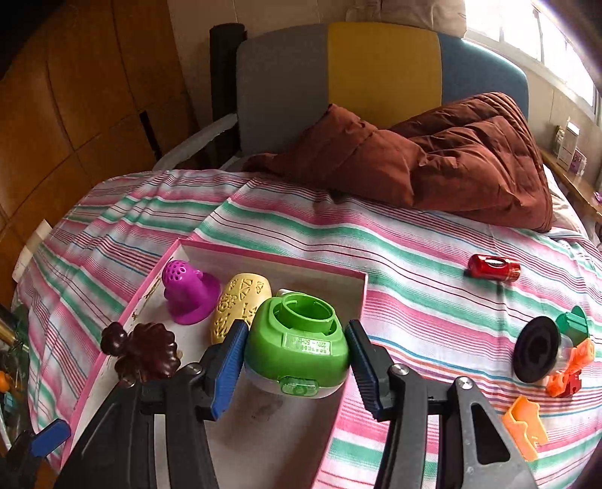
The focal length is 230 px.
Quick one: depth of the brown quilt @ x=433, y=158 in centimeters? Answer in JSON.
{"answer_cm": 23.3}
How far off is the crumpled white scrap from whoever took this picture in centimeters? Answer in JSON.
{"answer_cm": null}
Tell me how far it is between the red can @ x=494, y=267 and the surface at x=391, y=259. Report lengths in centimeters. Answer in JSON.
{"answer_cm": 11.4}
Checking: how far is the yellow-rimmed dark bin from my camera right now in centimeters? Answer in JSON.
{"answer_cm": null}
